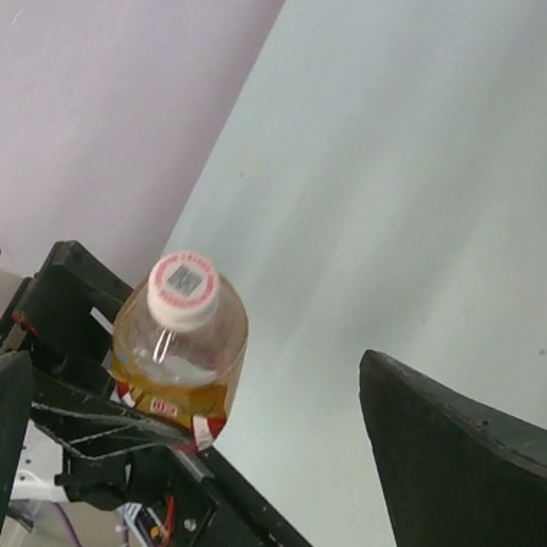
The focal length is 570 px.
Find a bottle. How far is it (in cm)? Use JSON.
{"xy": [182, 324], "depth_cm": 26.8}
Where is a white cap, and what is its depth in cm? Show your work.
Pixel: (174, 294)
Edge pixels: (183, 252), (183, 331)
Size in pixels = 331 - 252 = 79 px
True size ≈ 3.8 cm
Distance = focal length · true size / size in pixels = 570 · 3.8 / 79 = 27.4 cm
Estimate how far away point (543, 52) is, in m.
0.51
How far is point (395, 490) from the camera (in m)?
0.12
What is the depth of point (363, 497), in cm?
50.3
